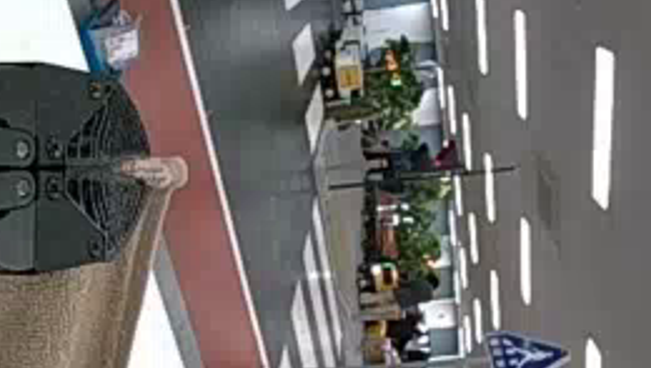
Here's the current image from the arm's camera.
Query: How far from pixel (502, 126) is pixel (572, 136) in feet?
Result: 10.2
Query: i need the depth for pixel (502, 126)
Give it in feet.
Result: 26.5
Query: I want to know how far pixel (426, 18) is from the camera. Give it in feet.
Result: 38.9
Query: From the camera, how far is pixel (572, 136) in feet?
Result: 16.5
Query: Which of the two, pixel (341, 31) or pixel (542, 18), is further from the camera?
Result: pixel (341, 31)
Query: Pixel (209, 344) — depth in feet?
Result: 9.7
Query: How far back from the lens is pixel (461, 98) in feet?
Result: 36.5
